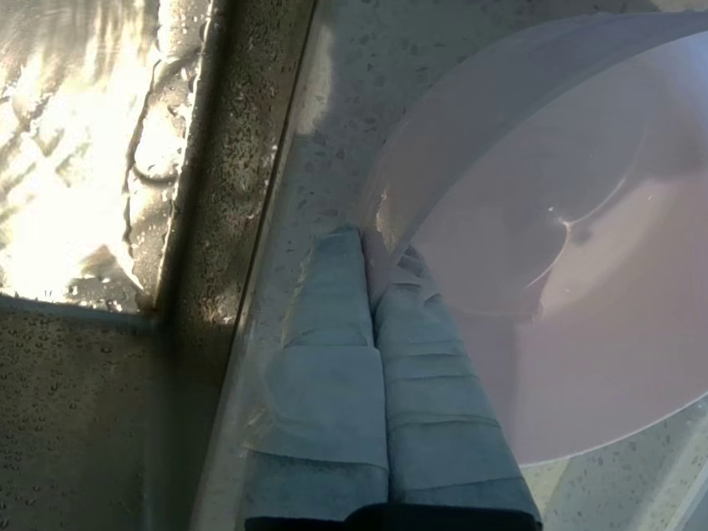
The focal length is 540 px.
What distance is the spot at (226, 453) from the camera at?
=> roughly 0.215 metres
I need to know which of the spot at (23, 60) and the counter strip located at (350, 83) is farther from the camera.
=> the spot at (23, 60)
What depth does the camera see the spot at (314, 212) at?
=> roughly 0.188 metres
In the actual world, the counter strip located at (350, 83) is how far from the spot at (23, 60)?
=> roughly 0.271 metres
